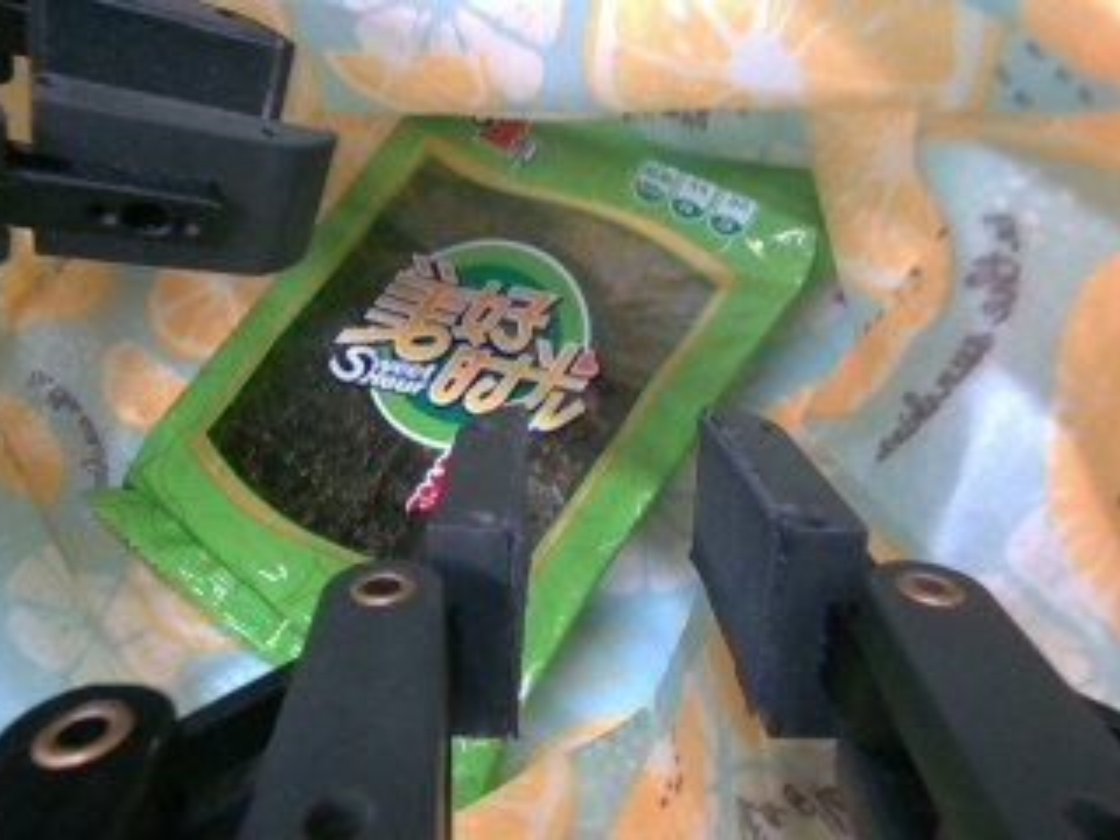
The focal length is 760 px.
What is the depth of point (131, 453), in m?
0.192
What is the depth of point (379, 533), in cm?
15.4
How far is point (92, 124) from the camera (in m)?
0.097
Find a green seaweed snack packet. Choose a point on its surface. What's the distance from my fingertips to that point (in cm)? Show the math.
Where the fingertips would meet: pixel (608, 463), depth ≈ 11.2 cm
Green seaweed snack packet: pixel (558, 271), depth ≈ 16.9 cm
Forward = object depth − fingertip depth = 16.9 − 11.2 = 5.7 cm
Right of the fingertips ≈ -0.7 cm
Down from the fingertips ≈ -3.9 cm
Distance = √(forward² + right² + down²) = √(5.7² + (-0.7)² + (-3.9)²) = 6.9 cm
